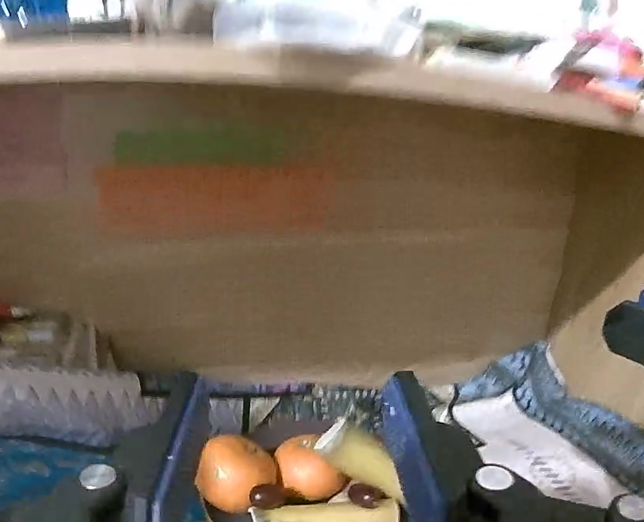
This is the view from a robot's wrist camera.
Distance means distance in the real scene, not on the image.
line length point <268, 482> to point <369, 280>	22.4 cm
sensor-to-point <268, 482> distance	33.6 cm
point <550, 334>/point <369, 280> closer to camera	Point <369, 280>
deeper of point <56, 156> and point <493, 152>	Point <493, 152>
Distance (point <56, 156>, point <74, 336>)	15.4 cm
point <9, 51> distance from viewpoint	15.0 cm
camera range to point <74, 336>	37.6 cm
